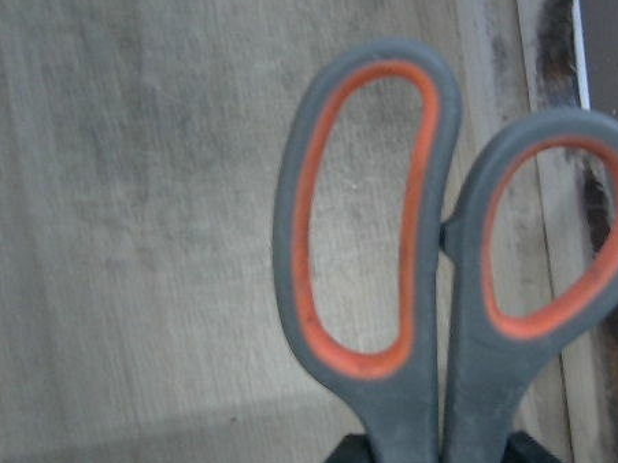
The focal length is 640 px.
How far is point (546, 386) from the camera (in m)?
0.214
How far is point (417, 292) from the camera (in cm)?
13.9
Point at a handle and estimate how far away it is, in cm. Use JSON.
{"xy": [388, 385], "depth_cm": 14.2}
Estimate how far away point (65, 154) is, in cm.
21.8
